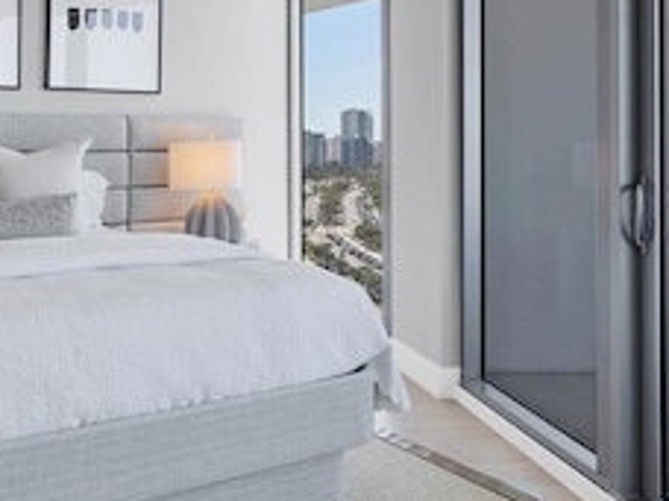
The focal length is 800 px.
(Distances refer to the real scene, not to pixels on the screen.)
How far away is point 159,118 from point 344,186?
3.78 feet

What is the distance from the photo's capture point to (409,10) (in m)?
3.94

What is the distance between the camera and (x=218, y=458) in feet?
7.36

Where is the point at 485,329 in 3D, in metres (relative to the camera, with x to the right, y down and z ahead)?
(0.62, 0.32, 3.86)

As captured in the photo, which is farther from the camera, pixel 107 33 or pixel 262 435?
pixel 107 33

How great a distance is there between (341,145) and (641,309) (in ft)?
7.51

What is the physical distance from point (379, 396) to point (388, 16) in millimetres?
2136

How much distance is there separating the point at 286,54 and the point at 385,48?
864 mm

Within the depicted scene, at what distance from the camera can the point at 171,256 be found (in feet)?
8.59

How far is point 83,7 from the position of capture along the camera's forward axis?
154 inches

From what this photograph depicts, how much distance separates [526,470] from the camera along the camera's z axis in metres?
3.17

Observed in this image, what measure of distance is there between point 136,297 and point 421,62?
2210 millimetres

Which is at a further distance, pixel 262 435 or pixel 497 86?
pixel 497 86

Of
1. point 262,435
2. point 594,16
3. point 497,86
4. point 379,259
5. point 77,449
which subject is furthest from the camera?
point 379,259

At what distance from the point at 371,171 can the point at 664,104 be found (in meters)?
2.10

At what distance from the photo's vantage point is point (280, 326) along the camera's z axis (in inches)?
94.4

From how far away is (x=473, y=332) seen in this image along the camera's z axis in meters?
3.86

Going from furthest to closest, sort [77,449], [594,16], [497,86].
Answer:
[497,86] > [594,16] > [77,449]

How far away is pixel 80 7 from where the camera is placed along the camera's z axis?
3.89 metres

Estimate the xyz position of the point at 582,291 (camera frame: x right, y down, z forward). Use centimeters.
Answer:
(81, 11, 305)

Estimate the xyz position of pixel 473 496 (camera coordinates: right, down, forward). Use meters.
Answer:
(0.41, 0.77, 2.90)

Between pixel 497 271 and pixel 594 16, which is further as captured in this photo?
pixel 497 271

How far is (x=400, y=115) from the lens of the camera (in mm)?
4090
